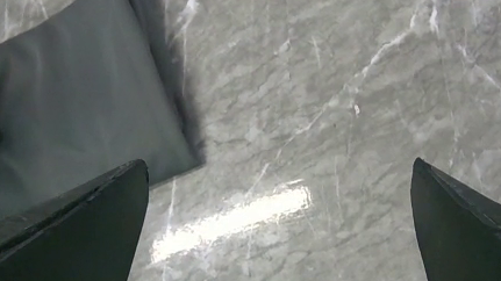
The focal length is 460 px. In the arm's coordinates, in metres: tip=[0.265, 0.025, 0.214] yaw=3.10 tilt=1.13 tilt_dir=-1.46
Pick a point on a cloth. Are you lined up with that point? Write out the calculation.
Cloth: pixel (80, 91)
Where the gripper would land, going straight down: (374, 202)
Gap right in the image ≈ -0.272 m
Gap up in the image ≈ 0.106 m
Image right, in the arm's axes = (cos(yaw), sin(yaw)) = (cos(3.10), sin(3.10)) = (-0.999, 0.042)
Image up, in the arm's axes = (-sin(yaw), cos(yaw)) = (-0.042, -0.999)
Move = gap right · image right + gap up · image up = -0.272 · (-0.999, 0.042) + 0.106 · (-0.042, -0.999) = (0.267, -0.117) m
Goal = tip + move = (0.265, 0.025) + (0.267, -0.117) = (0.532, -0.092) m
Distance to move = √(0.267² + (-0.117)²) = 0.292 m
Lined up (within 0.02 m)? 0.292 ≥ 0.02, so no
